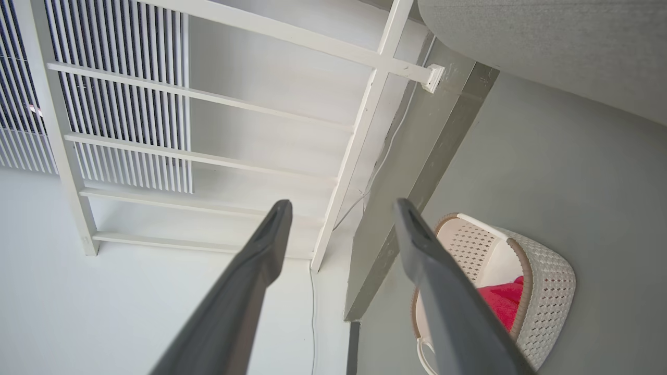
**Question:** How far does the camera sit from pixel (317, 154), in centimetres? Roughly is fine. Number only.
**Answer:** 109

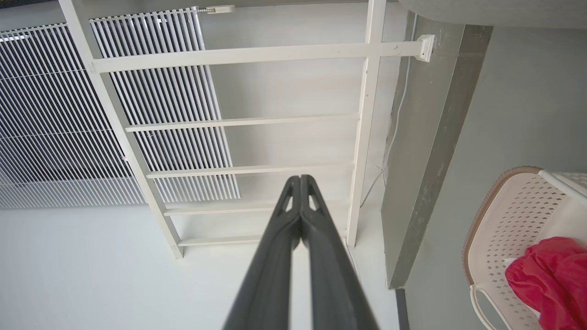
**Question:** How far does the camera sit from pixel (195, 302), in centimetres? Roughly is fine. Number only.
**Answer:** 105

